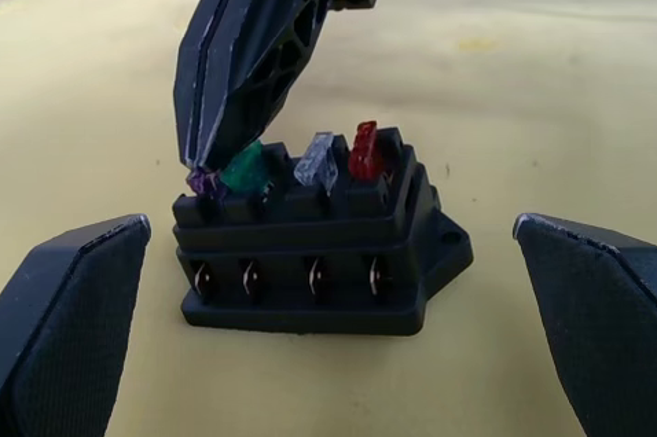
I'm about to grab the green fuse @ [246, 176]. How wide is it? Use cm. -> The green fuse @ [246, 176]: about 1.2 cm.
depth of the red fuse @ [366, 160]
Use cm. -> I'd say 13.2 cm.
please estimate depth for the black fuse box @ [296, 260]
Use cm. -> Approximately 13.7 cm.
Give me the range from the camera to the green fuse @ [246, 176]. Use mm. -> Close to 141 mm.
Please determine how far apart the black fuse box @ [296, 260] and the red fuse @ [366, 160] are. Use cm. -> Estimated: 3.0 cm.
